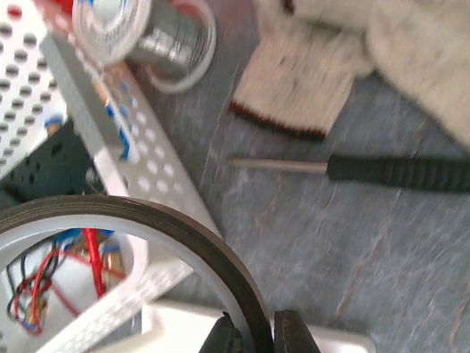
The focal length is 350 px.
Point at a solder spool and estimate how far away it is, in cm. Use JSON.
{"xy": [149, 33], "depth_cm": 19.1}
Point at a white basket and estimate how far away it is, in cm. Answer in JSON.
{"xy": [159, 183], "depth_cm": 20.1}
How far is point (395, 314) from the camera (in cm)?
17.9
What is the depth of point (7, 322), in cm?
34.5
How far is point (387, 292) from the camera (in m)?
0.180
